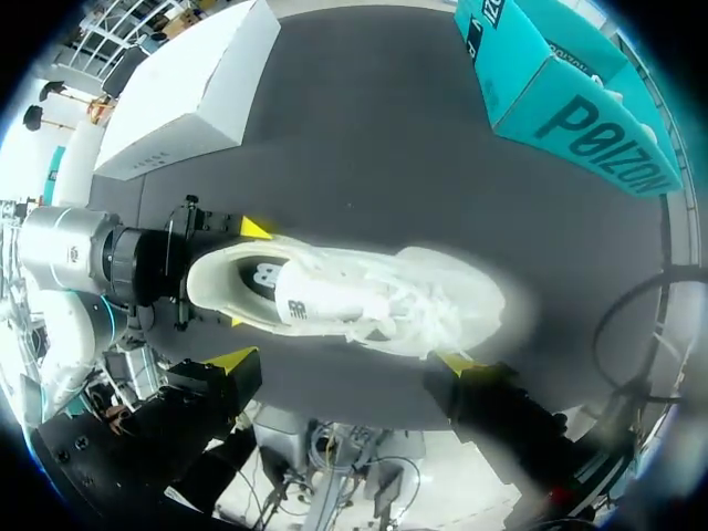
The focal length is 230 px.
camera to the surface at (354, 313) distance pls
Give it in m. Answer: About 0.157 meters.
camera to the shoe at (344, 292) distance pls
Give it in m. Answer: About 0.154 meters.
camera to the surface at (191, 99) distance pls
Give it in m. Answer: About 0.170 meters.
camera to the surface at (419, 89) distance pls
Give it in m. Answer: About 0.222 meters.
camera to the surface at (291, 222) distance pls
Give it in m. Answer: About 0.260 meters.
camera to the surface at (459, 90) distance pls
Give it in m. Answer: About 0.212 meters.
